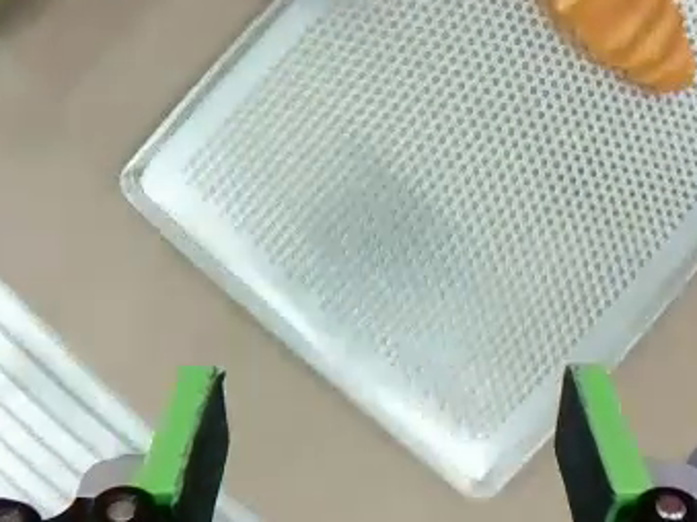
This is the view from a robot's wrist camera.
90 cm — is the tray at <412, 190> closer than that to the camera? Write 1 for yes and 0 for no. 1
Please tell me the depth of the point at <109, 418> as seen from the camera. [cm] 61.9 cm
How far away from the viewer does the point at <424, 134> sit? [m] 0.445 m
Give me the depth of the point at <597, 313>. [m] 0.456 m
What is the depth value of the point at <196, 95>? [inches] 17.3 in
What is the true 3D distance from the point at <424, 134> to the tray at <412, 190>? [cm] 3.5 cm
